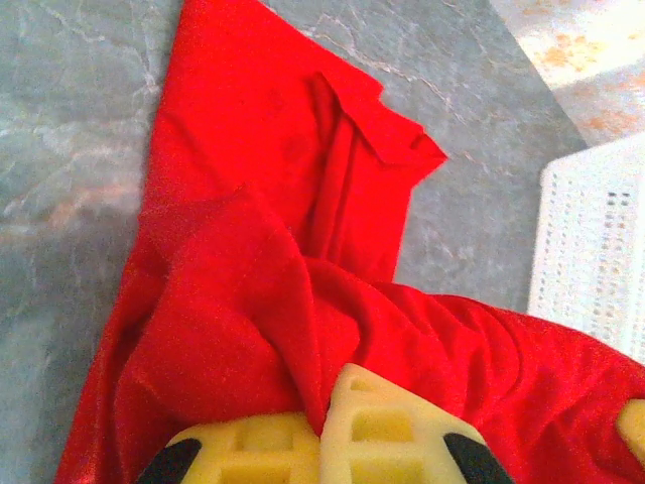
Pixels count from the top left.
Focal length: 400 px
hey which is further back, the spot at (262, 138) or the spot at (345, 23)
spot at (345, 23)
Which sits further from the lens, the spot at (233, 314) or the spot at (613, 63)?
spot at (613, 63)
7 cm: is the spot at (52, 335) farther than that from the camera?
yes
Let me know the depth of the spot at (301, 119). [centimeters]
22.0
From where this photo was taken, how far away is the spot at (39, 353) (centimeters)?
16.2
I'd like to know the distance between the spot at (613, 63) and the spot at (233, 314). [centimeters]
46.9
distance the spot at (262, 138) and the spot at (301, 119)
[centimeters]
2.8
